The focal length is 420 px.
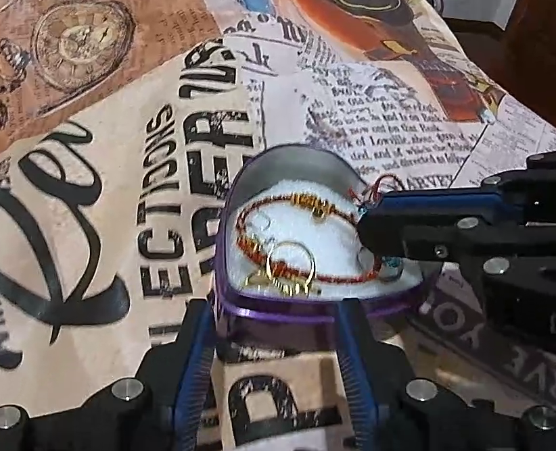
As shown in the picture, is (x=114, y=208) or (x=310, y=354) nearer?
(x=310, y=354)

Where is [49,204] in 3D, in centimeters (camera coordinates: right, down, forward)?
(-12.9, -1.0, 20.8)

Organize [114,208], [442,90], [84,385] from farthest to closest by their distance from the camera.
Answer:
[442,90]
[114,208]
[84,385]

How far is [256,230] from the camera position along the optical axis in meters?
0.174

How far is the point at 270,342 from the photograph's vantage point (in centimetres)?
15.7

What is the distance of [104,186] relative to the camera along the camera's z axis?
23.3cm

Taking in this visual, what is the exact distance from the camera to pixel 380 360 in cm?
9.0

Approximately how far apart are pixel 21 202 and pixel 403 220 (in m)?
0.195

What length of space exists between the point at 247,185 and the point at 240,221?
0.071 ft

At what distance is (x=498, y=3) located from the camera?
1.769m

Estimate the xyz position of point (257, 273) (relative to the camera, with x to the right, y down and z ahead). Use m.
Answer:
(-0.008, 0.018, 0.158)

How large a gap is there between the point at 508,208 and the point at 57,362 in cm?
19.2

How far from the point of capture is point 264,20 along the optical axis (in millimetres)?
394

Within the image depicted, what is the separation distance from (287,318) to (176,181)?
10.0 cm

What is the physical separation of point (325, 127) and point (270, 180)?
0.293 ft

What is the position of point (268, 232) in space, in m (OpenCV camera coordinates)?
(-0.004, 0.003, 0.175)

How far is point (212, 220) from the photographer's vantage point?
21.1 centimetres

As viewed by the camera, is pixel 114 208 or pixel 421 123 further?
pixel 421 123

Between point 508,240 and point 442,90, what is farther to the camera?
point 442,90

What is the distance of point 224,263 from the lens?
0.161 metres

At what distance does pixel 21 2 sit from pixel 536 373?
0.583 m

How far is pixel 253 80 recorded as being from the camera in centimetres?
27.2

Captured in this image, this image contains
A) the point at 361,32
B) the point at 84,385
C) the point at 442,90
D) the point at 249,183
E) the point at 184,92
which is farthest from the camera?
the point at 361,32
